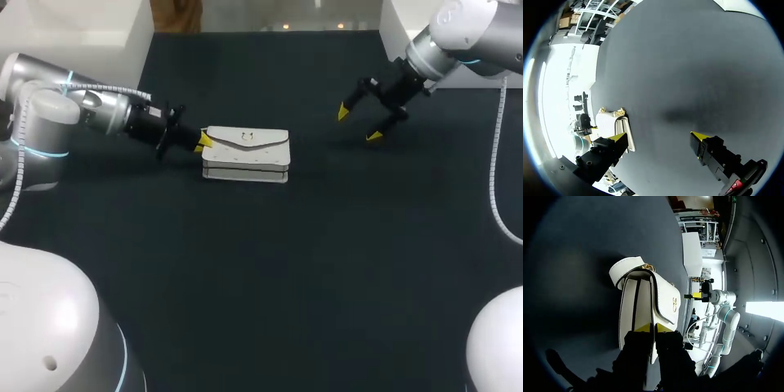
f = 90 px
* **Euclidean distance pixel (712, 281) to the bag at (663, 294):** 546cm
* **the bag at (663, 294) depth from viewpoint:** 12cm
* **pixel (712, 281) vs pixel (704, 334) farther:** Pixel (712, 281)
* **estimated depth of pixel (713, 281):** 419cm
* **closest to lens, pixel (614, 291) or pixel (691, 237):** Pixel (614, 291)
